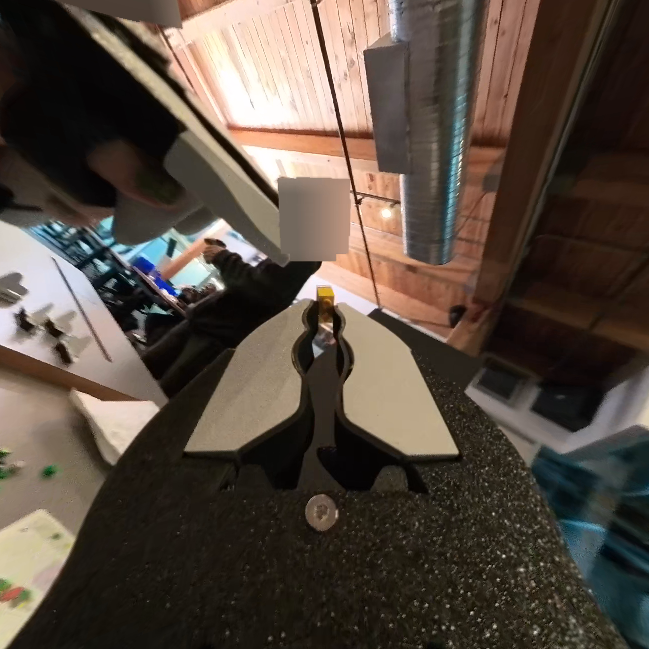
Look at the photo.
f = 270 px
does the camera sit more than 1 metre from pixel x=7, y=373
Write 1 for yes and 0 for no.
0
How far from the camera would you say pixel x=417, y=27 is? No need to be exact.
About 1.3 metres
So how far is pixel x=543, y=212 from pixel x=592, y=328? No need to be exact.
About 1.1 metres
